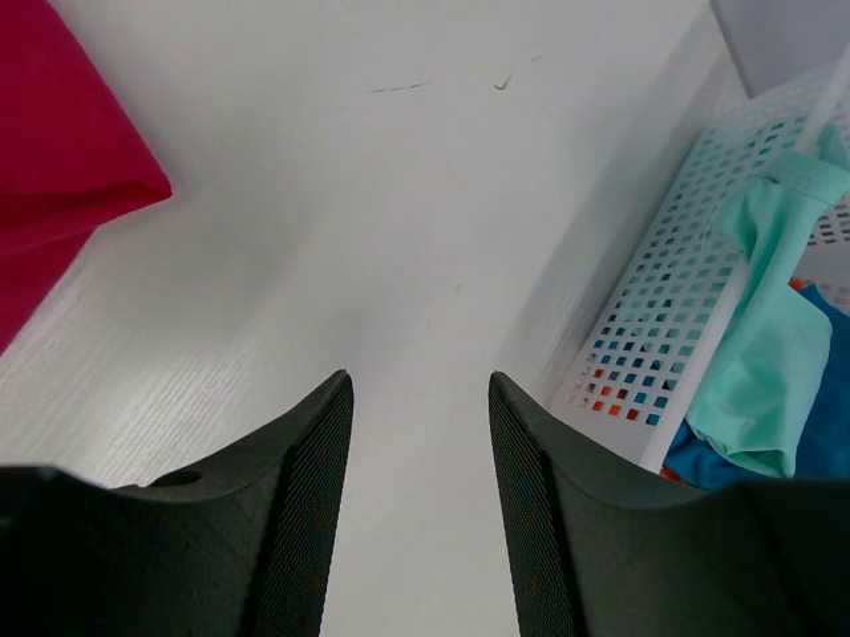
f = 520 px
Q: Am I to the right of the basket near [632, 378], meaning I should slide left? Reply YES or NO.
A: NO
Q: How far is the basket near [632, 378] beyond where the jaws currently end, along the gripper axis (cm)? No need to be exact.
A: 9
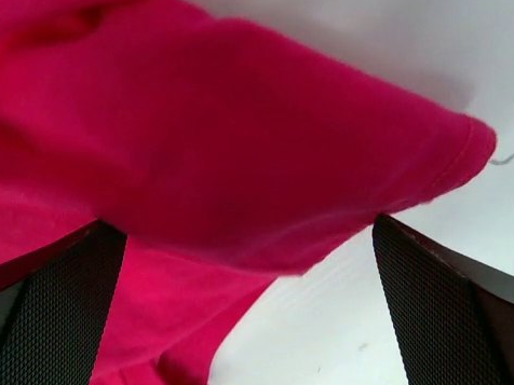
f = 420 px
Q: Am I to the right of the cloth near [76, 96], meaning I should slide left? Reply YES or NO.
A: YES
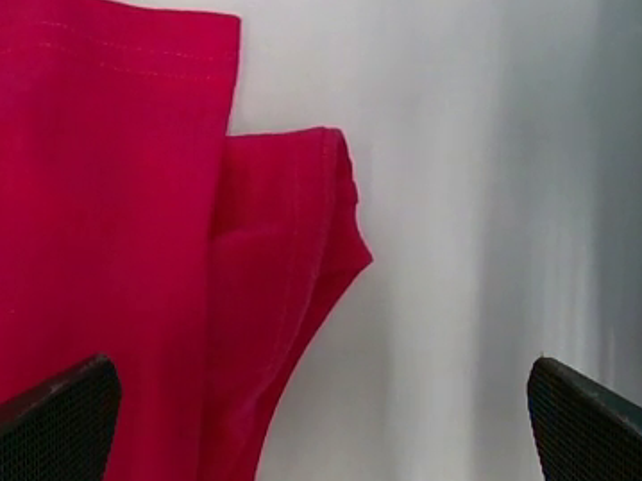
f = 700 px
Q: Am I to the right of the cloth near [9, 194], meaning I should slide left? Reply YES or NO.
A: YES
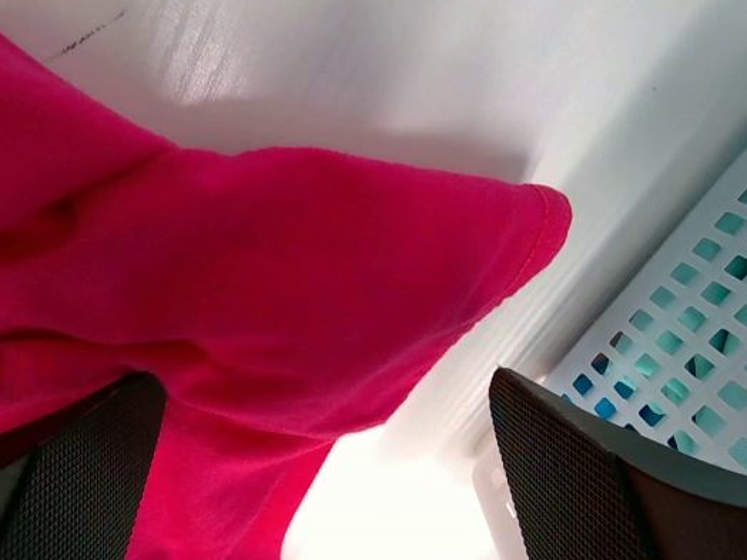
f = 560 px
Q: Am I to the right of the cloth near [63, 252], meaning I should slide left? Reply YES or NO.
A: YES
